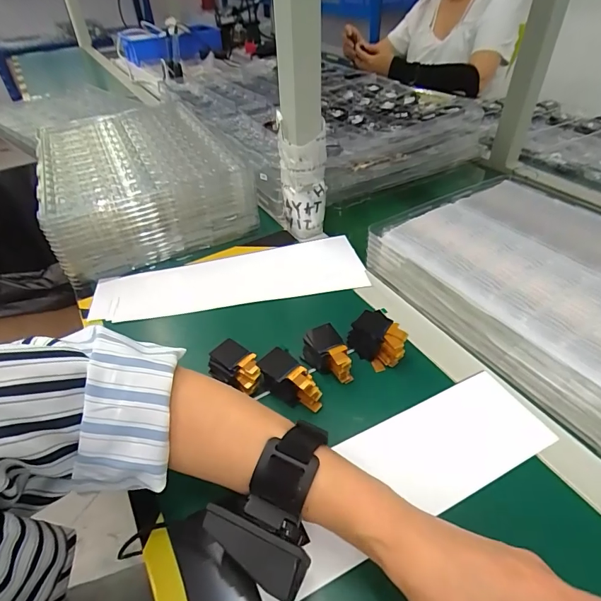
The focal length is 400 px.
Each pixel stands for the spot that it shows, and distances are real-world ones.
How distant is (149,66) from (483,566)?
164.4cm

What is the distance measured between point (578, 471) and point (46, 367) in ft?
1.29

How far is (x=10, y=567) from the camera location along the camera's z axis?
0.23 m

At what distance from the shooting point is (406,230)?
47.9 centimetres

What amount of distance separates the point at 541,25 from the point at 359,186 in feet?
1.17

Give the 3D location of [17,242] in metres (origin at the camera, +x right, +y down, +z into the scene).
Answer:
(-0.811, -0.167, 1.141)

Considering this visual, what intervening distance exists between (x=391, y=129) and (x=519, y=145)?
0.25 m

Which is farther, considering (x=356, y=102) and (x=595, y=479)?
(x=356, y=102)

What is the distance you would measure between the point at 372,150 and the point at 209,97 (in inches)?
18.94

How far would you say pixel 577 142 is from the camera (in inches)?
30.28

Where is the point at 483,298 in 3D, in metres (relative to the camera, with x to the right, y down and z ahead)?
(0.181, -0.002, 0.393)

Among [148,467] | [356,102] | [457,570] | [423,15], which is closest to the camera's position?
[457,570]

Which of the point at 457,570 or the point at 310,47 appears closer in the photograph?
the point at 457,570

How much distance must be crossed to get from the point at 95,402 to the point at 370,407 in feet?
0.76

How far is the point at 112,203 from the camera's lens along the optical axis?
51.2 cm

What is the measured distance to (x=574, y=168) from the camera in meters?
0.69

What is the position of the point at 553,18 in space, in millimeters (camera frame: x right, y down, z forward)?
(371, -414, 584)

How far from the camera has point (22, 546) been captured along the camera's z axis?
0.23 meters

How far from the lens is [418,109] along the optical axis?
771 millimetres

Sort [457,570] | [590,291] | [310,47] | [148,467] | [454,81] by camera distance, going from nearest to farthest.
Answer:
[457,570]
[148,467]
[590,291]
[310,47]
[454,81]

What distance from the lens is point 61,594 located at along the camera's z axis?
291 millimetres

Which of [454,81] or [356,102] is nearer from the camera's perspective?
[356,102]

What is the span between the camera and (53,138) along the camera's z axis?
26.73 inches
